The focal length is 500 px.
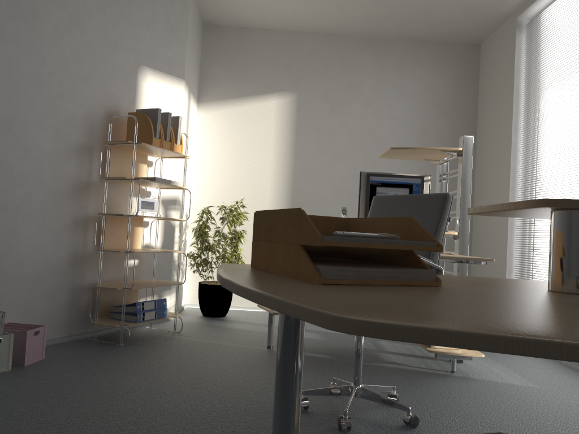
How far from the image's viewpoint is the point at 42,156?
10.5 ft

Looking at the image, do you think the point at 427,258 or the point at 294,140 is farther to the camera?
the point at 294,140

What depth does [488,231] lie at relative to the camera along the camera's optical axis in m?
4.97

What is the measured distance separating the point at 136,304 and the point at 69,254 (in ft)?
1.85

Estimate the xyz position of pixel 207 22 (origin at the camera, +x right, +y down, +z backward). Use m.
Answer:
(-0.87, -2.05, -5.29)

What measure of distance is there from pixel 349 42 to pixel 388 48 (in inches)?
17.0

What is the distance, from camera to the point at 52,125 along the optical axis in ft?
10.7

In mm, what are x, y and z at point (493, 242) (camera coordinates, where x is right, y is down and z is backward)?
(1968, 248, -4827)

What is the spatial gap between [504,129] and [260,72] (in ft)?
8.23

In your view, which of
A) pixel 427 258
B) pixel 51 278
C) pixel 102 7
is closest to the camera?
pixel 427 258

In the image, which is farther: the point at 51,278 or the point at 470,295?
the point at 51,278

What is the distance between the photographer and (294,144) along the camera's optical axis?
5315 mm

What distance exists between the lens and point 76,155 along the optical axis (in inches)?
135

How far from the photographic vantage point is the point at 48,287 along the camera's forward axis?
327 centimetres

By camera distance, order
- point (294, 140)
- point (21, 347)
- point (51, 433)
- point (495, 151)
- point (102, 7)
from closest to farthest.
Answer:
point (51, 433)
point (21, 347)
point (102, 7)
point (495, 151)
point (294, 140)

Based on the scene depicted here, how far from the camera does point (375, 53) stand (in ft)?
17.6

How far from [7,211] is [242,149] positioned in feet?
8.77

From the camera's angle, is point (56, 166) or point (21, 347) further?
point (56, 166)

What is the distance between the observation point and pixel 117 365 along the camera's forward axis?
9.45 feet

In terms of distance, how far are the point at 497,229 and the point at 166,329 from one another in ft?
10.4

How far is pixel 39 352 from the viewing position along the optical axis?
2.89 meters

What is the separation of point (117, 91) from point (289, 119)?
202 centimetres

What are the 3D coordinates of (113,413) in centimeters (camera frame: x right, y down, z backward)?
(-75, 84, -214)
